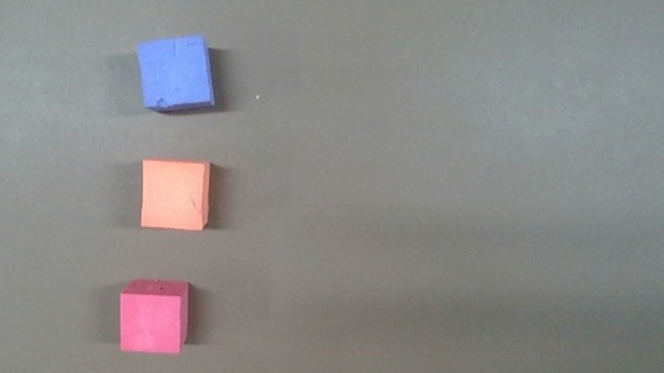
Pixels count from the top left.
gripper aperture needed for the orange block located at column 175, row 201, in mm? -> 61
Not the length, the width: how wide is the purple-blue block located at column 175, row 64, in mm? -> 62
What's the distance between the orange block located at column 175, row 201 and the purple-blue block located at column 175, row 64, in mm? -> 125
Give me the depth of the orange block located at column 175, row 201. Answer in mm. -> 540
